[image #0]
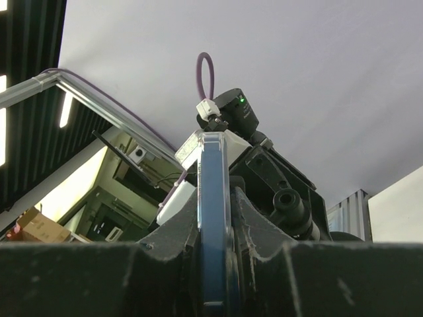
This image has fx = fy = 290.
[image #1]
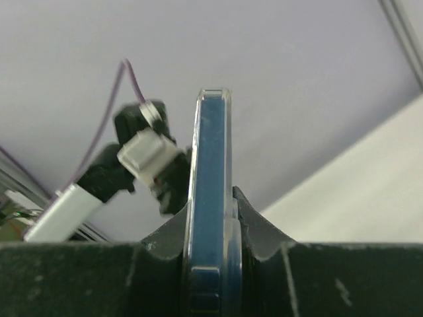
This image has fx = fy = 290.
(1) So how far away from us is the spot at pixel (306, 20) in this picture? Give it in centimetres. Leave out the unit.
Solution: 68.0
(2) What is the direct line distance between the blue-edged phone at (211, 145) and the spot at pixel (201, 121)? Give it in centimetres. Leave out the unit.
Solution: 1.2
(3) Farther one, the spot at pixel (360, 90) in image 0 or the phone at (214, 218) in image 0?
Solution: spot at pixel (360, 90) in image 0
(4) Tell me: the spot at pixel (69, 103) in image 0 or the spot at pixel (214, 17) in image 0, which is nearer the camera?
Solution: spot at pixel (214, 17) in image 0
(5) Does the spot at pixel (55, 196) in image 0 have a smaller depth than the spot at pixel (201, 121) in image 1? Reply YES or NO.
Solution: NO
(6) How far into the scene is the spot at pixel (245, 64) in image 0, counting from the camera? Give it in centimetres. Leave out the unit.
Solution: 67.9
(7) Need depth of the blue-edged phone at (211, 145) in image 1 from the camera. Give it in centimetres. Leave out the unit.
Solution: 9.6
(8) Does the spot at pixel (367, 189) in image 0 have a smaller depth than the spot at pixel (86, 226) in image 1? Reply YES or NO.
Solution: YES
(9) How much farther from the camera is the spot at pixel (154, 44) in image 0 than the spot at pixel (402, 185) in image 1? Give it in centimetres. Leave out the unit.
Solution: 15.9
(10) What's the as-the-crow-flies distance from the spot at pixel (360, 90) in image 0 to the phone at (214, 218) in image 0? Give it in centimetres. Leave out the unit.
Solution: 64.4
